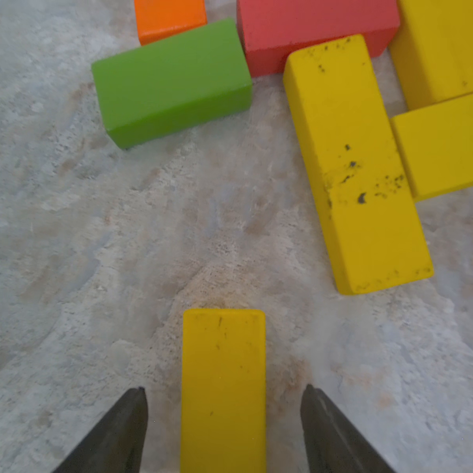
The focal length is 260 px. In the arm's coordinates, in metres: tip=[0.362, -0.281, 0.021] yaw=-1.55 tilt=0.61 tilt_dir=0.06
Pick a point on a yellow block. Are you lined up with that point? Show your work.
Yellow block: pixel (224, 348)
Spot straight below the gripper: (225, 397)
Gap right in the picture ~ -0.001 m
Gap up in the picture ~ 0.017 m
Picture right, in the arm's axes = (cos(yaw), sin(yaw)) = (cos(-1.55), sin(-1.55)) = (0.021, -1.000)
Picture up, in the arm's axes = (-sin(yaw), cos(yaw)) = (1.000, 0.021)
Move = gap right * picture right + gap up * picture up = -0.001 * (0.021, -1.000) + 0.017 * (1.000, 0.021) = (0.017, 0.001) m
Goal = tip + move = (0.362, -0.281) + (0.017, 0.001) = (0.379, -0.280) m
Length of the move = sqrt(0.017**2 + 0.001**2) = 0.017 m
Lined up (within 0.02 m)? 0.017 < 0.02, so yes
